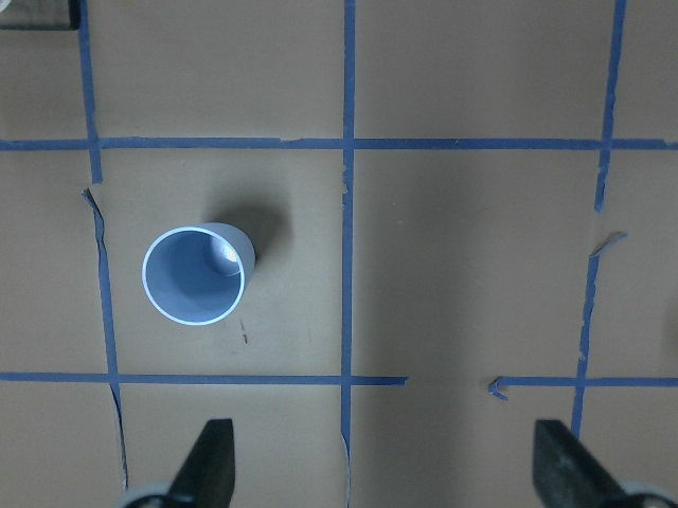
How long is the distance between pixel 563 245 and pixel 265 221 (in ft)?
0.93

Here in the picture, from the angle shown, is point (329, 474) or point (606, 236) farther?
point (329, 474)

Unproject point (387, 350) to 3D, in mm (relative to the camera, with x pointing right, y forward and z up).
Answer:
(44, 492, -98)

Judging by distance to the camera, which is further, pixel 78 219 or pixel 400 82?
pixel 78 219

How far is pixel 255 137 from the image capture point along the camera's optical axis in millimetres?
454

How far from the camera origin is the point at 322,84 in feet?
1.45

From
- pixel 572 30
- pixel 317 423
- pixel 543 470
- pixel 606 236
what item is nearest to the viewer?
pixel 543 470

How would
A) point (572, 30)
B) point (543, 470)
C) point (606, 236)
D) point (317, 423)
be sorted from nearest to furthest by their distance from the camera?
point (543, 470) → point (572, 30) → point (606, 236) → point (317, 423)

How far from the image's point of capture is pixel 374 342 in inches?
19.33

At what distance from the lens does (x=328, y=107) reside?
0.45 metres

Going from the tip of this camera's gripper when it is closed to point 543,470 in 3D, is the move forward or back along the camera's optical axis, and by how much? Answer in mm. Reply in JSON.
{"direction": "back", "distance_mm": 23}

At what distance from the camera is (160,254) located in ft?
1.34

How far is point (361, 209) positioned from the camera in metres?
0.46

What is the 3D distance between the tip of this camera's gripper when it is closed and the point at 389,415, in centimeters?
36.5

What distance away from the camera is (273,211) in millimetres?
468

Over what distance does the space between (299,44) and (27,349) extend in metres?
0.41

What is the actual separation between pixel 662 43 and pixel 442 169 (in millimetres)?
217

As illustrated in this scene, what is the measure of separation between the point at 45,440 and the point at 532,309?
0.53m

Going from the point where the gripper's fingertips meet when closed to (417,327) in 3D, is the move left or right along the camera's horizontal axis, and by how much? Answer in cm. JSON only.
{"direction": "right", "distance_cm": 6.2}

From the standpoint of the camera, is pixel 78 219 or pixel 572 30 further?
pixel 78 219

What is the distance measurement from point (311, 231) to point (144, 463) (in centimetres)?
31.5

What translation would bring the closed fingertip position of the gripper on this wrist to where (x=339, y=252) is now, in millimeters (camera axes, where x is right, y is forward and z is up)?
(-16, 313, 59)

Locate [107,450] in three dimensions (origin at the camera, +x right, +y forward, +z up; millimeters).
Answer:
(-254, 526, -213)

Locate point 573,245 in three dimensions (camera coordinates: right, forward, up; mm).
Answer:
(218, 464, 8)

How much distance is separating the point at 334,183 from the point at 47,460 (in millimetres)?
436

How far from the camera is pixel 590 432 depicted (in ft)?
1.65

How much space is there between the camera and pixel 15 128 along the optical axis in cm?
46.0
